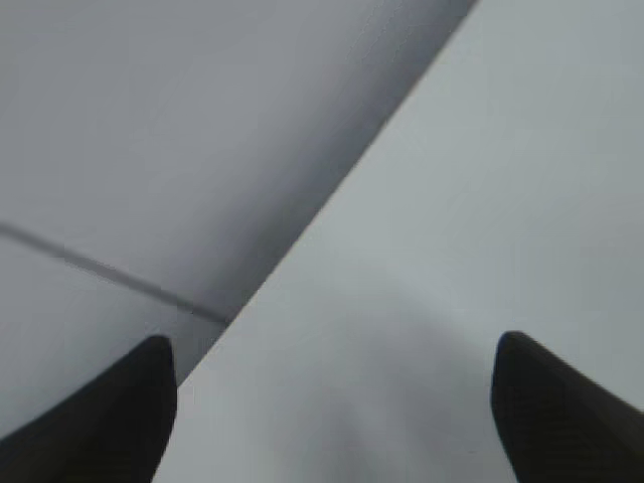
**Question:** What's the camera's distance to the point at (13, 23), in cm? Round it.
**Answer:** 28 cm.

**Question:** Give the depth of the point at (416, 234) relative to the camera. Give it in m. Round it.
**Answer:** 0.28 m.

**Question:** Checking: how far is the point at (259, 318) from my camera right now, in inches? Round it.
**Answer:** 12 in.

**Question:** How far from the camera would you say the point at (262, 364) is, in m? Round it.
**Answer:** 0.30 m.

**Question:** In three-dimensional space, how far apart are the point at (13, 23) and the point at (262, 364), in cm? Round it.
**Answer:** 24 cm.

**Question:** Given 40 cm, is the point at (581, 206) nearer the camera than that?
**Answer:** Yes.

